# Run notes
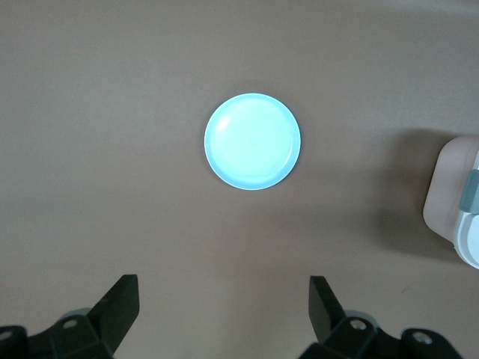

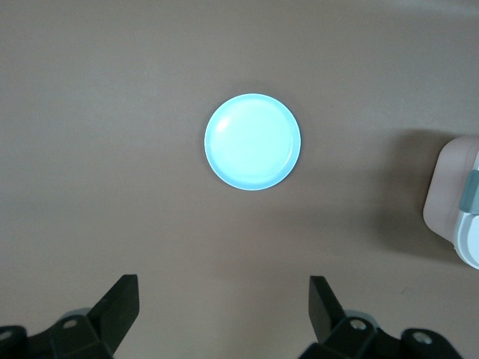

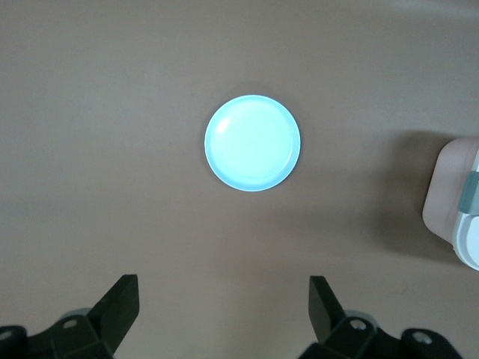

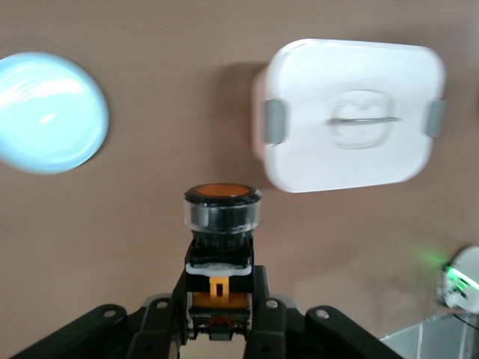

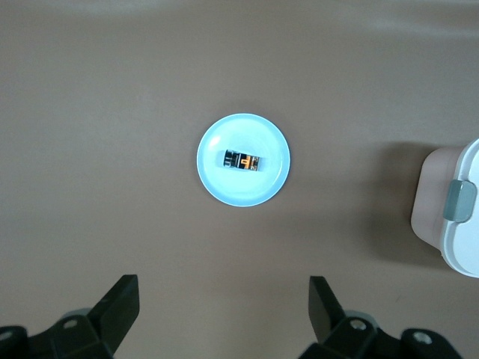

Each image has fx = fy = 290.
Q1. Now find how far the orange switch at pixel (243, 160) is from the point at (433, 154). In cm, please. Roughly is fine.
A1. 37

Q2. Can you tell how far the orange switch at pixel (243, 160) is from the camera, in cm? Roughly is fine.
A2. 56

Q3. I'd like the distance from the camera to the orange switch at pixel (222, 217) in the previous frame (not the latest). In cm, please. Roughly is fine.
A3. 12

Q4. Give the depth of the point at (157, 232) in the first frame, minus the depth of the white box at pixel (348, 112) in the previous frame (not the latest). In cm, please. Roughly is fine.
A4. 14

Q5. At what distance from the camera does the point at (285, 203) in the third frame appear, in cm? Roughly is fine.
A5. 60

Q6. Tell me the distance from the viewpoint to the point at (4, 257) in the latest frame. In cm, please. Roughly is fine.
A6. 62

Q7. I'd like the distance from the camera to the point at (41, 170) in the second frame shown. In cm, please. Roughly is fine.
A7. 60

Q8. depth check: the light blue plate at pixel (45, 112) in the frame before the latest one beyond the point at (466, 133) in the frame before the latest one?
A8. no

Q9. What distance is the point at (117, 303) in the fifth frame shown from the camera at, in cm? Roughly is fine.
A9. 13

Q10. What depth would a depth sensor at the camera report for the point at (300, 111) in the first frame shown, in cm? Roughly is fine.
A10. 57

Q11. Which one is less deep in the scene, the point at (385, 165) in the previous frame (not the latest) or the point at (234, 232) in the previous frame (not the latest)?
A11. point at (234, 232) in the previous frame (not the latest)

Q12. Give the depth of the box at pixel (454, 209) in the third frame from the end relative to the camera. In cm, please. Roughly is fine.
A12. 48

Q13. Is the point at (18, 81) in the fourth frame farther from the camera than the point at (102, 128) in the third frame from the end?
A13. no

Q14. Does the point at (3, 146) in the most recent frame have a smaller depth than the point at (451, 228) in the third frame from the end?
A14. no

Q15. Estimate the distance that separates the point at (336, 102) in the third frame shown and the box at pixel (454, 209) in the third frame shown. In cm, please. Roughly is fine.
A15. 28

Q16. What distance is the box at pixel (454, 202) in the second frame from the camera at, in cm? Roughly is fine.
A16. 48

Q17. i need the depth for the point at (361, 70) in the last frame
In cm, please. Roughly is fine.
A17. 58

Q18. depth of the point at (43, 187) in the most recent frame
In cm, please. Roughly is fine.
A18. 60

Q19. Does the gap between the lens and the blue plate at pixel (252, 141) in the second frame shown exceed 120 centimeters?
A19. no

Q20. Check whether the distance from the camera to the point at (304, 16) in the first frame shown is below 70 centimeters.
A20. yes

